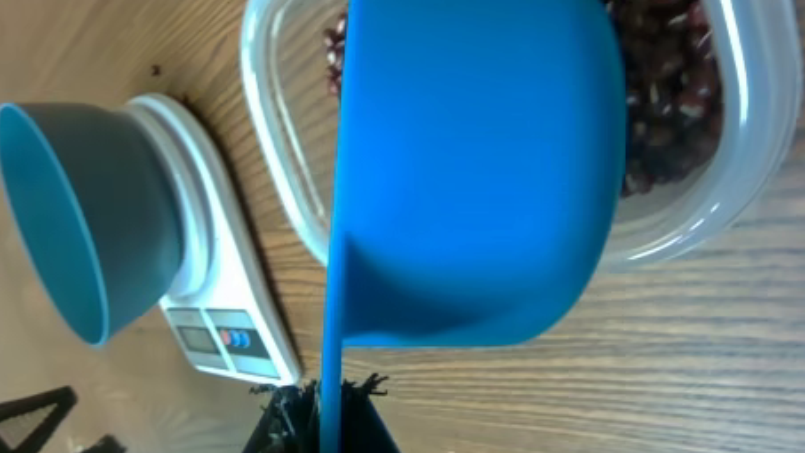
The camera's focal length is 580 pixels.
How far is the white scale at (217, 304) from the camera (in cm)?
41.7
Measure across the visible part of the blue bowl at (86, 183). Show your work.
True size ≈ 13.8 cm
Edges: (55, 103), (137, 317)
Size in the image = √((137 − 55)² + (317 − 103)²) = 229 px
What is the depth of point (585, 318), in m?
0.226
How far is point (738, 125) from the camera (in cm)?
10.8
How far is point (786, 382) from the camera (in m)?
0.180
